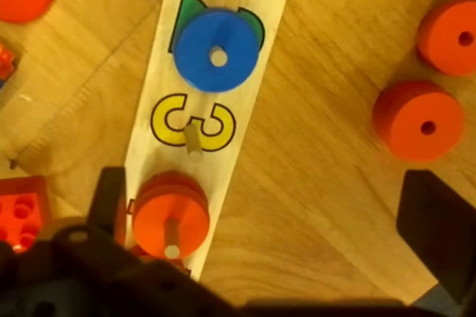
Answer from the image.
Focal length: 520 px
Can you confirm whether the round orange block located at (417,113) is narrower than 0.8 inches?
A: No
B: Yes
A
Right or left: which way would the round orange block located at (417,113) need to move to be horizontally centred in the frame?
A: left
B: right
A
